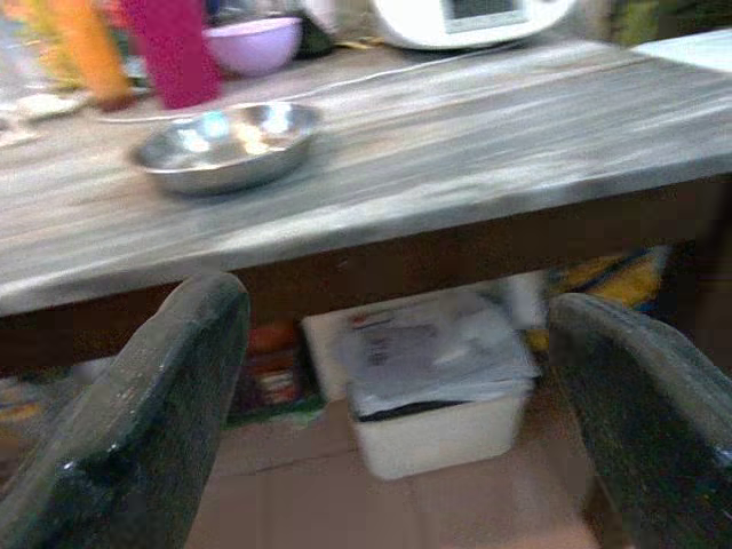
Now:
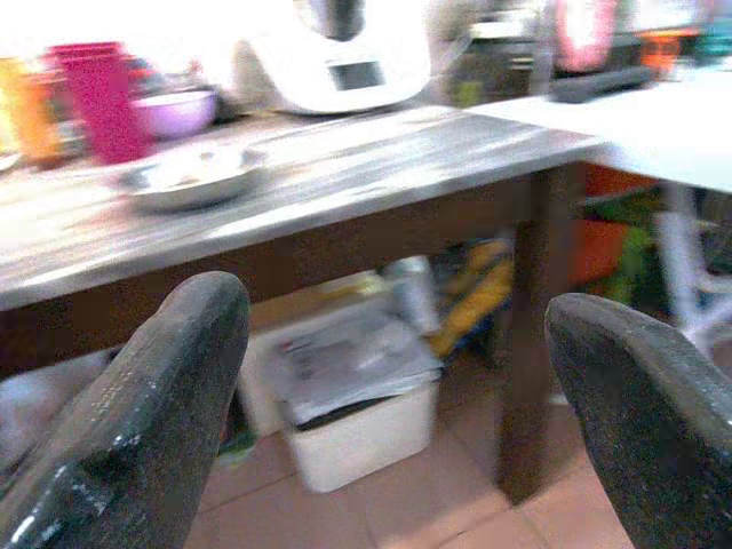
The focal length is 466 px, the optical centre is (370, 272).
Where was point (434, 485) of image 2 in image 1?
[508, 500]
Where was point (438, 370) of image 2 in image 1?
[531, 379]
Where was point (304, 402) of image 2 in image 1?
[371, 391]
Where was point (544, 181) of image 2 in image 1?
out of view
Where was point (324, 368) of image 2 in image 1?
[399, 354]
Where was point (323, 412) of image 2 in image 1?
[388, 407]
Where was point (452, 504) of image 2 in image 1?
[526, 529]
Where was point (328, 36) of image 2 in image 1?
out of view
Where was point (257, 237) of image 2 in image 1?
[282, 251]
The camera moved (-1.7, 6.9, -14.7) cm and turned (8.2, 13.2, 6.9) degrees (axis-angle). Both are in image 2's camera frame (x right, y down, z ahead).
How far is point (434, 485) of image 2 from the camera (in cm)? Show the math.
In image 1: (508, 500)
Lens distortion: small
Without the rotation = (508, 500) rotated by (-8.2, -13.2, -6.9) degrees = (434, 562)
Disparity in y = 562 − 485 = 77 px
Pixels from centre = 562 − 272 = 290 px
Depth = (focal length × move down − pixels from centre × move ahead) ÷ disparity = (466 × 6.9 − 290 × (-14.7)) ÷ 77 = (3215.4 − (-4263)) ÷ 77 = 7478.4 ÷ 77 = 97.1 cm
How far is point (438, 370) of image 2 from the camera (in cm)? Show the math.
In image 1: (531, 379)
Lens distortion: small
Without the rotation = (531, 379) rotated by (-8.2, -13.2, -6.9) degrees = (437, 430)
Disparity in y = 430 − 370 = 60 px
Pixels from centre = 430 − 272 = 158 px
Depth = (focal length × move down − pixels from centre × move ahead) ÷ disparity = (466 × 6.9 − 158 × (-14.7)) ÷ 60 = (3215.4 − (-2322.6)) ÷ 60 = 5538 ÷ 60 = 92.3 cm
